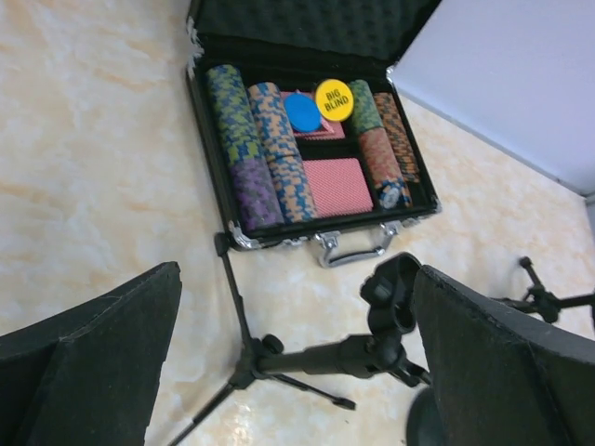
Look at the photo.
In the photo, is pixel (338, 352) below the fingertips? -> Yes.
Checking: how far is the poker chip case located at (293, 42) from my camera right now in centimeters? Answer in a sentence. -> Measured from the camera, the poker chip case is 46.8 cm away.
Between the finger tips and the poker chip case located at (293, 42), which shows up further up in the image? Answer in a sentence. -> In the image, the poker chip case located at (293, 42) appears further up.
